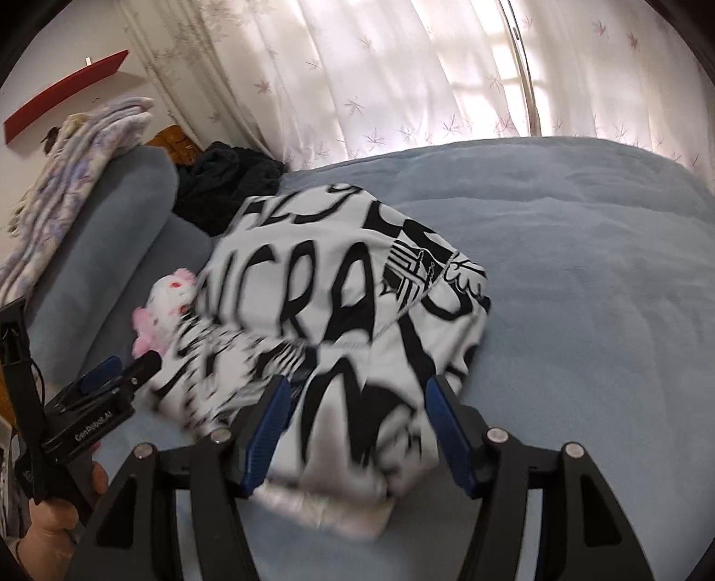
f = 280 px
Now find how far the point at <588, 432> is from the point at <348, 92>. [centimetres]
109.3

Now find how far the point at <464, 219> is from the point at <460, 518>. [centimetres]
45.6

Now find how far the point at <567, 209> is from the point at <419, 516>. [centimetres]
54.6

Please report the distance between the lens and the point at <567, 209>. [centimetres]
41.4

Tell me the distance from the viewpoint to the point at <537, 508>. [centimetres]
15.7

